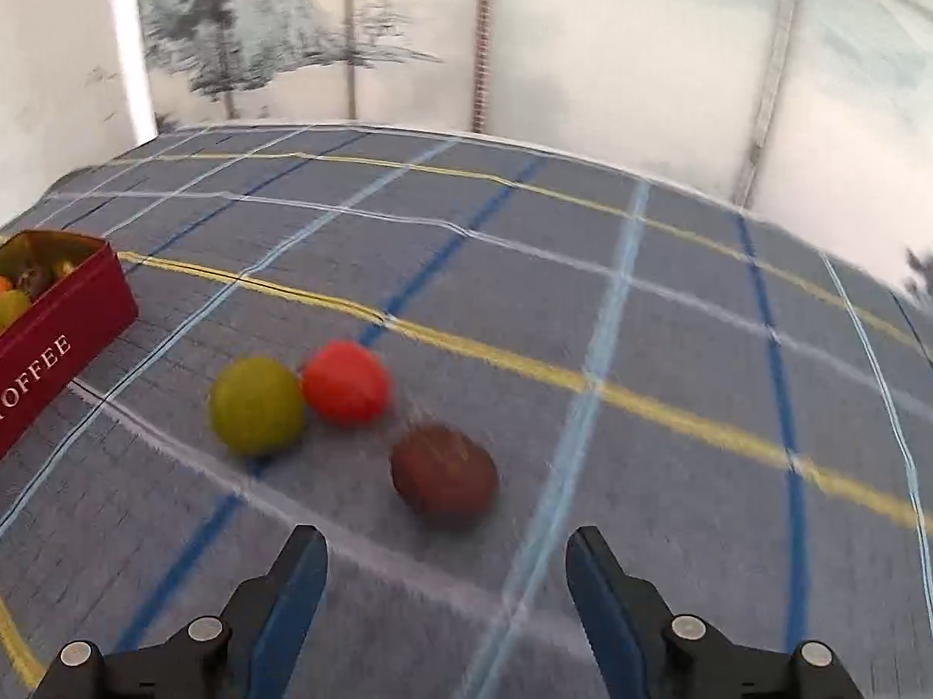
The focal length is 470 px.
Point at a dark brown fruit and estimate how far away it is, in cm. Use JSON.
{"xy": [443, 475], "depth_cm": 14.5}
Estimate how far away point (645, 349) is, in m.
0.223
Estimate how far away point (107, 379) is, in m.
0.201
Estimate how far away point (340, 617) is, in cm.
13.4
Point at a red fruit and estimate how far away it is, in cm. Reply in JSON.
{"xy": [344, 381], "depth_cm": 17.1}
